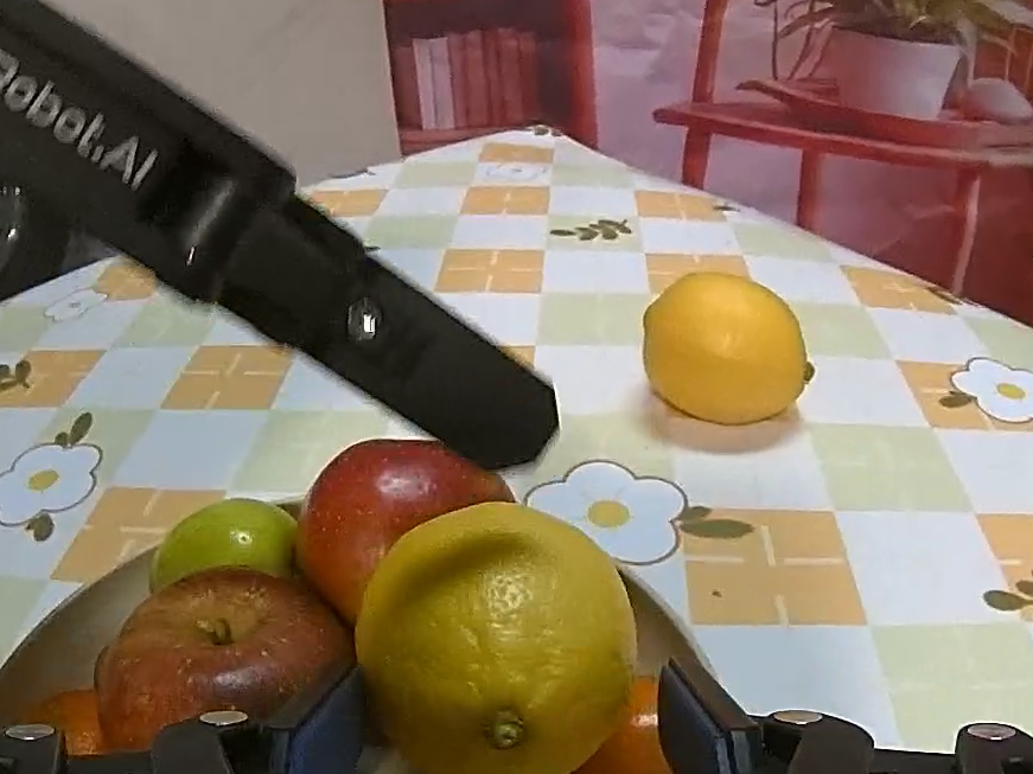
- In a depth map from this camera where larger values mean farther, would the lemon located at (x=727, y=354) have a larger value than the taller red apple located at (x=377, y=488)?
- Yes.
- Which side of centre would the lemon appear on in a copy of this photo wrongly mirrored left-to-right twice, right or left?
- Right.
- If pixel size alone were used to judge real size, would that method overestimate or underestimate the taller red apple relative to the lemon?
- Overestimate.
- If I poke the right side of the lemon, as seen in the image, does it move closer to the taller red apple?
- Yes.
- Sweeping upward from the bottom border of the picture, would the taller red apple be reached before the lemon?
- Yes.
